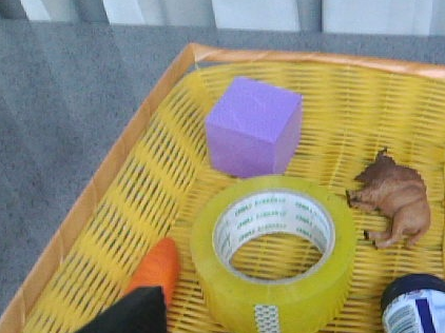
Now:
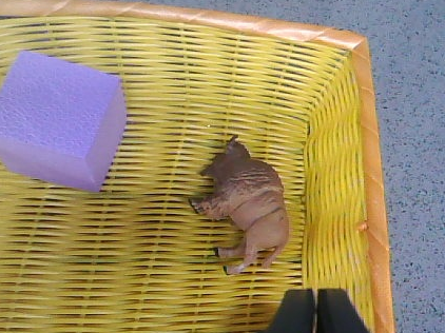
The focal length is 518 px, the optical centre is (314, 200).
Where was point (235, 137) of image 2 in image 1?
[384, 151]
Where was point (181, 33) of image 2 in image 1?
[347, 74]
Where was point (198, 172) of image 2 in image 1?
[352, 179]
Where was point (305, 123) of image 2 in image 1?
[444, 149]
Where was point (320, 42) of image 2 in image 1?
out of view
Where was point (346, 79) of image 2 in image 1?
out of view
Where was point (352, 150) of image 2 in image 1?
out of view
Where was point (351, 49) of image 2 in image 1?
out of view
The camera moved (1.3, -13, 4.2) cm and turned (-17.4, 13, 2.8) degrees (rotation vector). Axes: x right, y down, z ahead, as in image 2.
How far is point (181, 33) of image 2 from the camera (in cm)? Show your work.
Same point in image 1: (347, 74)
Lens distortion: small
Corrected for the turn = (347, 74) rotated by (17.4, -13, -2.8) degrees = (213, -115)
Parallax in y = -115 - 33 = -148 px
Pixels from centre = -115 - 200 = -315 px
Depth = (focal length * move down - pixels from centre * move ahead) / parallax = (518 * (-13) - (-315) * 4.2) / (-148) = (-6734 - (-1323)) / (-148) = -5411 / (-148) = 36.6 cm
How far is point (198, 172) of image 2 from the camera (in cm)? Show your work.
Same point in image 1: (352, 179)
Lens distortion: small
Corrected for the turn = (352, 179) rotated by (17.4, -13, -2.8) degrees = (226, 14)
Parallax in y = 14 - 172 = -158 px
Pixels from centre = 14 - 200 = -186 px
Depth = (focal length * move down - pixels from centre * move ahead) / parallax = (518 * (-13) - (-186) * 4.2) / (-158) = (-6734 - (-781.2)) / (-158) = -5952.8 / (-158) = 37.7 cm
